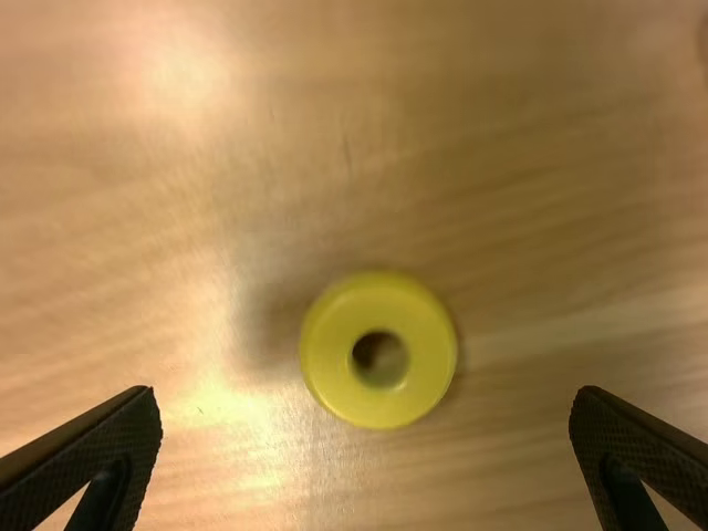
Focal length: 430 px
- Camera distance of the surface at (560, 322)? Reply in plain English.
- Estimated at 5.8 inches.
- Estimate depth: the surface at (172, 402). Reply in plain English.
- About 5.8 inches from the camera.
- The surface at (28, 466) is how far from the camera? Reply in plain English.
- It's about 2.4 inches away.
- I want to know how far the surface at (605, 271) is from the camera. Reply in plain English.
- 5.7 inches or so.
- What depth would a depth sensor at the camera report for the surface at (6, 224)? Reply in plain English.
- 5.6 inches, roughly.
- At what distance from the camera does the surface at (608, 120) appear? Reply in plain English.
- 5.6 inches or so.
- For this image, determine the depth of the surface at (472, 391). Reply in plain English.
- It's roughly 5.9 inches from the lens.
